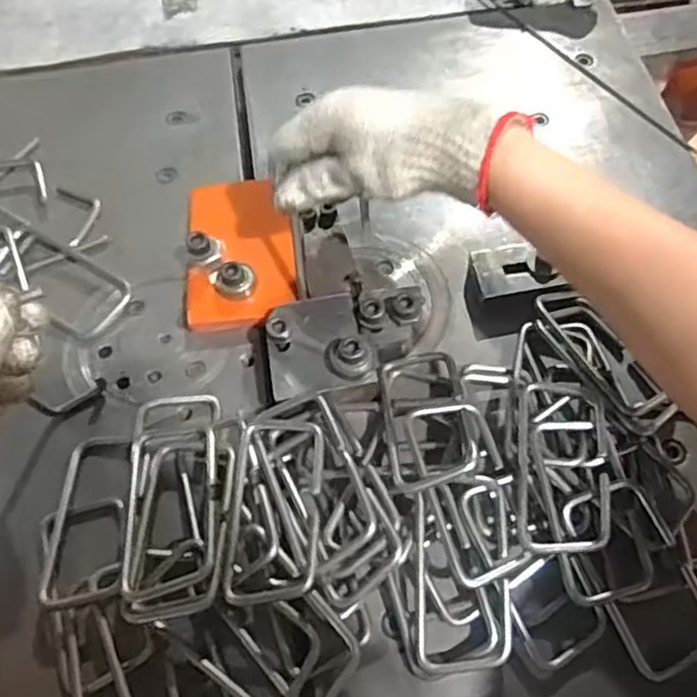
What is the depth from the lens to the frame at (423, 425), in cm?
41.5
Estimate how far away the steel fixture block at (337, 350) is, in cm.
44.0
